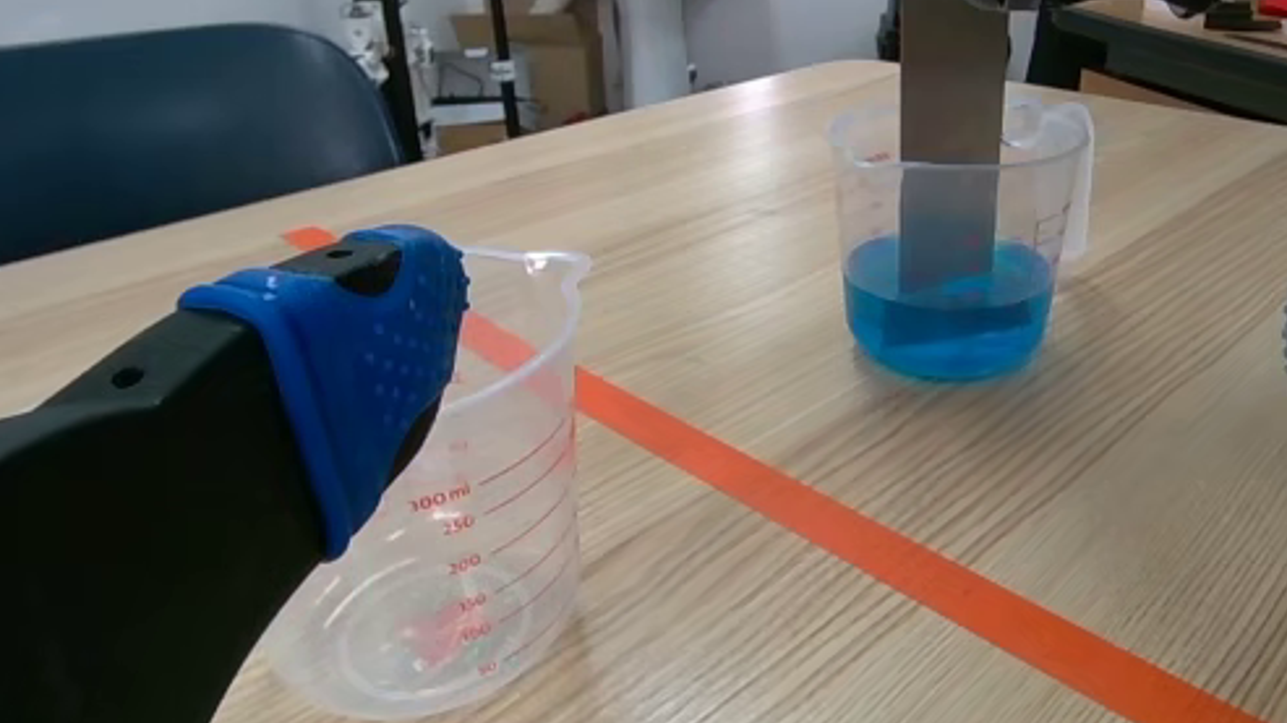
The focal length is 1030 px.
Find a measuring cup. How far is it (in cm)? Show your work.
Location: (452, 591)
Edges: (370, 716), (579, 315)
Size in pixels = √((579 − 370)² + (716 − 315)²) = 452 px
Physical size ≈ 10.2 cm
Depth = focal length × physical size ÷ size in pixels = 1030 × 10.2 ÷ 452 = 23.2 cm
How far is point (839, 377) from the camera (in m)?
0.382
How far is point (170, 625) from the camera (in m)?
0.074
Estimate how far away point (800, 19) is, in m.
2.621
